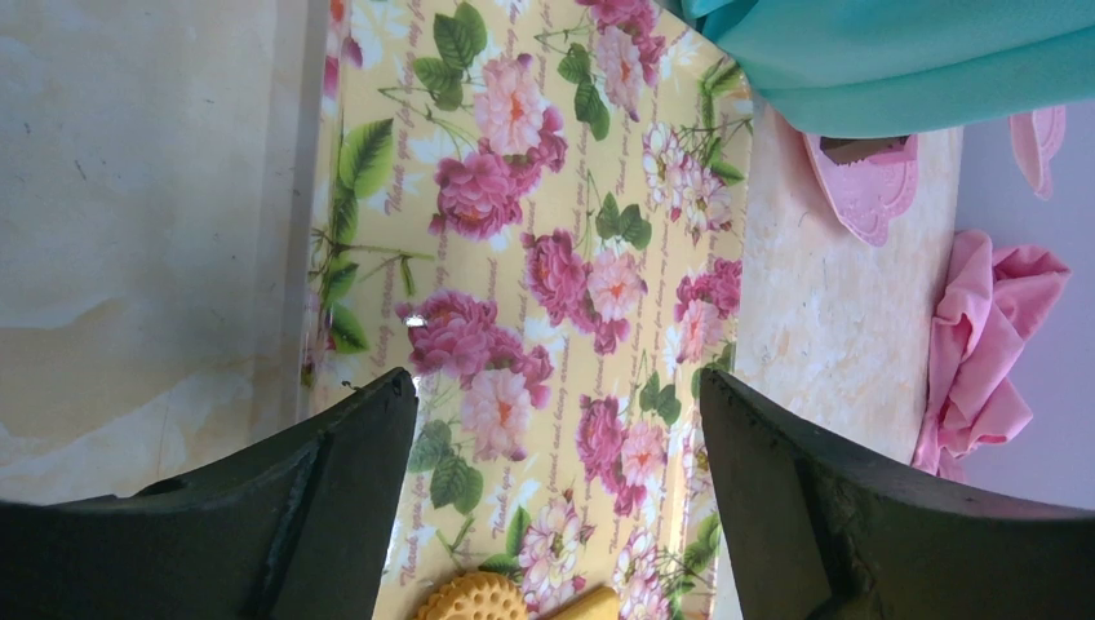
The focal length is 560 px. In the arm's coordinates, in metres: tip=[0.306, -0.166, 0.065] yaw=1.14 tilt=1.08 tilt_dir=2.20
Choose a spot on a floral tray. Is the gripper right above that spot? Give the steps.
Floral tray: pixel (537, 132)
Going straight down, the gripper lands at: (457, 368)
Offset right in the image: about 0.031 m
Offset up in the image: about 0.084 m
Image right, in the arm's axes = (cos(yaw), sin(yaw)) = (cos(1.14), sin(1.14)) = (0.418, 0.909)
Image up, in the arm's axes = (-sin(yaw), cos(yaw)) = (-0.909, 0.418)
Move = offset right * image right + offset up * image up = 0.031 * (0.418, 0.909) + 0.084 * (-0.909, 0.418) = (-0.063, 0.063) m
New position = tip + move = (0.306, -0.166) + (-0.063, 0.063) = (0.243, -0.103) m
Distance to move = sqrt((-0.063)^2 + 0.063^2) = 0.089 m
Lined up (within 0.02 m)? 0.089 >= 0.02, so no
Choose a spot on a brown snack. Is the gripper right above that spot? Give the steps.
Brown snack: pixel (480, 594)
Going straight down, the gripper lands at: (457, 368)
Offset right in the image: about 0.005 m
Offset up in the image: about -0.076 m
Image right, in the arm's axes = (cos(yaw), sin(yaw)) = (cos(1.14), sin(1.14)) = (0.418, 0.909)
Image up, in the arm's axes = (-sin(yaw), cos(yaw)) = (-0.909, 0.418)
Move = offset right * image right + offset up * image up = 0.005 * (0.418, 0.909) + (-0.076) * (-0.909, 0.418) = (0.071, -0.027) m
New position = tip + move = (0.306, -0.166) + (0.071, -0.027) = (0.377, -0.193) m
Distance to move = sqrt(0.071^2 + (-0.027)^2) = 0.076 m
Lined up (within 0.02 m)? 0.076 >= 0.02, so no
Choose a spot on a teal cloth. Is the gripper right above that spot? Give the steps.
Teal cloth: pixel (868, 67)
Going straight down, the gripper lands at: (457, 368)
Offset right in the image: about 0.122 m
Offset up in the image: about 0.109 m
Image right, in the arm's axes = (cos(yaw), sin(yaw)) = (cos(1.14), sin(1.14)) = (0.418, 0.909)
Image up, in the arm's axes = (-sin(yaw), cos(yaw)) = (-0.909, 0.418)
Move = offset right * image right + offset up * image up = 0.122 * (0.418, 0.909) + 0.109 * (-0.909, 0.418) = (-0.048, 0.156) m
New position = tip + move = (0.306, -0.166) + (-0.048, 0.156) = (0.258, -0.010) m
Distance to move = sqrt((-0.048)^2 + 0.156^2) = 0.163 m
Lined up (within 0.02 m)? 0.163 >= 0.02, so no
